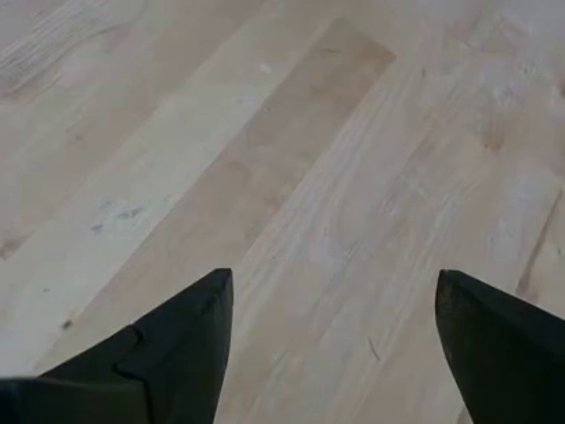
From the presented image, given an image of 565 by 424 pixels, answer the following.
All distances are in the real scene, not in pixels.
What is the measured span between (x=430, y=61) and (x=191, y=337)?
288 mm

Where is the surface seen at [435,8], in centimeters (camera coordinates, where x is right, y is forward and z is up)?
(11.3, 32.4, 15.0)

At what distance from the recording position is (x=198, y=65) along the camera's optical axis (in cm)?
27.7

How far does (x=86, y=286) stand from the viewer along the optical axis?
22.3 centimetres

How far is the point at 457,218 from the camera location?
0.267m

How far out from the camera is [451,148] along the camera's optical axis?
0.284 meters

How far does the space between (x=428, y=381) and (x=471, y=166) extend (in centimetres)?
13.5

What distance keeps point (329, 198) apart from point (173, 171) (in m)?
0.090

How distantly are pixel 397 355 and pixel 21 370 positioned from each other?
18.2cm

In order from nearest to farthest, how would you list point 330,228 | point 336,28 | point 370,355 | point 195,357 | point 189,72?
point 195,357, point 370,355, point 330,228, point 189,72, point 336,28

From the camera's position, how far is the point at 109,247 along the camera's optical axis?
0.759 ft

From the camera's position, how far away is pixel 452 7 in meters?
0.327

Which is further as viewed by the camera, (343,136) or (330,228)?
(343,136)

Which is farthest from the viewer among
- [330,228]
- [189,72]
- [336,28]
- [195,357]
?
[336,28]

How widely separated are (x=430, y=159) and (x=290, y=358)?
0.487ft

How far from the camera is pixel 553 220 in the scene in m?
0.277

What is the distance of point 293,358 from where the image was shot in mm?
226

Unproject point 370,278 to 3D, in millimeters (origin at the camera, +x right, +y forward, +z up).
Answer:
(49, 246, -36)

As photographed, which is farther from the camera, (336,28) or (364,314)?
(336,28)

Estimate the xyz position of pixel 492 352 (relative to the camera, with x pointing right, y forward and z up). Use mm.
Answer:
(38, 81, -26)

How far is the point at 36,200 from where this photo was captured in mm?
234

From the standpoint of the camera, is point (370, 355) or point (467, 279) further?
point (370, 355)

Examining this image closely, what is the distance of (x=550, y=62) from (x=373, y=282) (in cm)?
22.3
